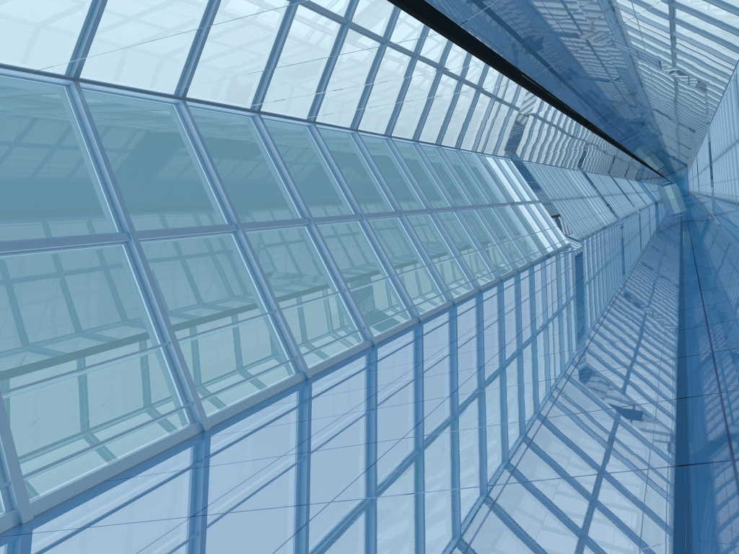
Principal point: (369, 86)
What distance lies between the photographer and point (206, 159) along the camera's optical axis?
9.50 meters

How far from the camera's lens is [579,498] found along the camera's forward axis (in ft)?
8.48

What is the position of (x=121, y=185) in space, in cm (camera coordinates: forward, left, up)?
(5166, 2096, -838)

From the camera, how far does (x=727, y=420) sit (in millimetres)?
2984

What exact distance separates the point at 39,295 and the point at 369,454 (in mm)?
57270

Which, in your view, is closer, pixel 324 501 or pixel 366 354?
pixel 324 501

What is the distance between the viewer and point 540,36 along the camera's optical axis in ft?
29.3

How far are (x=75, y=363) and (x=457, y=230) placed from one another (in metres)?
35.9

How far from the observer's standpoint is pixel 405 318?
33051 mm

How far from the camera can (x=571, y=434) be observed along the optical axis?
337cm

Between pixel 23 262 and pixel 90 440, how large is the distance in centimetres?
1556

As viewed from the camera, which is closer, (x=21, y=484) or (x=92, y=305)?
(x=21, y=484)

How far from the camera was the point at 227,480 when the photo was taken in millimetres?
4297

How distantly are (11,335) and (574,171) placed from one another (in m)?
47.5

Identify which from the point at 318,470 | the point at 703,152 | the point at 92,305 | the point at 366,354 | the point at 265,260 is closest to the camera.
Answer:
the point at 318,470

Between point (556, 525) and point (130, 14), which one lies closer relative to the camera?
point (556, 525)

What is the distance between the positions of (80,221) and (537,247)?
43.3 meters

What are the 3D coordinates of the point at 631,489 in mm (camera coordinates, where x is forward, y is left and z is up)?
(2538, -1087, -1674)

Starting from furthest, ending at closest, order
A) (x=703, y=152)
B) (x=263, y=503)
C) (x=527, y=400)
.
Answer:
(x=703, y=152) > (x=527, y=400) > (x=263, y=503)

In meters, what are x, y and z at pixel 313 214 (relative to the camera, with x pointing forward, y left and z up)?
(39.60, 3.63, -8.29)

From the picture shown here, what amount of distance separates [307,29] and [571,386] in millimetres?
4231

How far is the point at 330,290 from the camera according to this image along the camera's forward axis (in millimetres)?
37463

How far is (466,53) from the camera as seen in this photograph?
8.41 meters
